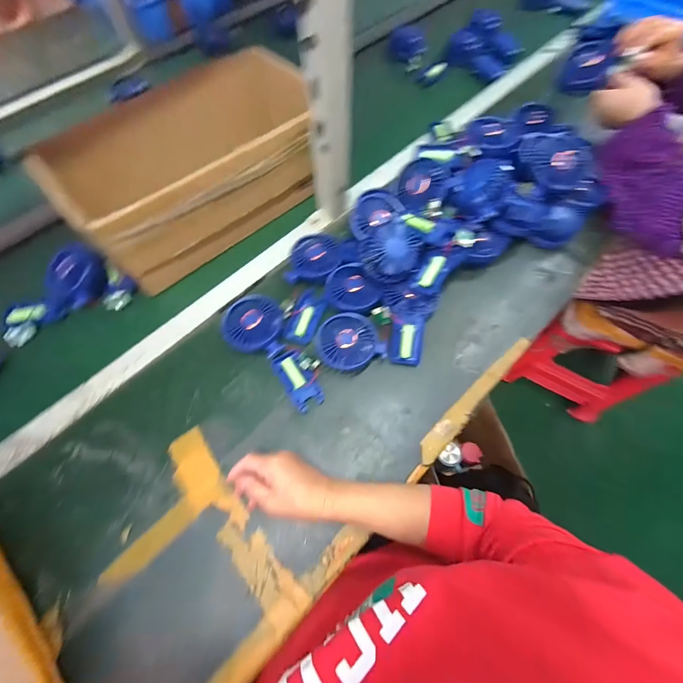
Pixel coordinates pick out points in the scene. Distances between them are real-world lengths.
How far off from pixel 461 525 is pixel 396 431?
0.439 feet

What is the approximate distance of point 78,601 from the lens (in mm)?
364

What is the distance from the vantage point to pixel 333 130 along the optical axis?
0.451 m

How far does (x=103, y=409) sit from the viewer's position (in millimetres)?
455

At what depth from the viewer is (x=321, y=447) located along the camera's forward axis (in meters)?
0.436

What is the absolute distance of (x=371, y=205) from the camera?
509 millimetres

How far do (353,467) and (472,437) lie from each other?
70.3 centimetres

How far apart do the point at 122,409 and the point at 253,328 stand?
0.224 meters

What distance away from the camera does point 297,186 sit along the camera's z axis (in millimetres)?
566

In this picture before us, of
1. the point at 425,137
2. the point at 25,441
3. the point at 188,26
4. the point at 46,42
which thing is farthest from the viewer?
the point at 46,42

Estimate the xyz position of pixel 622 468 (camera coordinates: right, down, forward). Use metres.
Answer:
(1.435, 0.646, 1.581)

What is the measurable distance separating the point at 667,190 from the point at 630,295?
255mm

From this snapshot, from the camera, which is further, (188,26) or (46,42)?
(46,42)

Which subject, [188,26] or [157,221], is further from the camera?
[188,26]

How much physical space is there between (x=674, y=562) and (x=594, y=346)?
117.4cm

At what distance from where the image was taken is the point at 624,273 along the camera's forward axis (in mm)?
641

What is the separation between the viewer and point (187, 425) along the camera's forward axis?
1.476ft

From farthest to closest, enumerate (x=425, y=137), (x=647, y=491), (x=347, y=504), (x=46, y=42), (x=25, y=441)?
(x=647, y=491) → (x=46, y=42) → (x=425, y=137) → (x=25, y=441) → (x=347, y=504)

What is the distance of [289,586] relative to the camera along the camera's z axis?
0.367 metres

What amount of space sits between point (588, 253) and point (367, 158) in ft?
2.242

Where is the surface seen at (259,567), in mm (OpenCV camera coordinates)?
(-99, 274, 375)

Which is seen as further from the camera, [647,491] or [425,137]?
[647,491]

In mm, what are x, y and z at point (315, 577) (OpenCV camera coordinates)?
(-31, 281, 370)
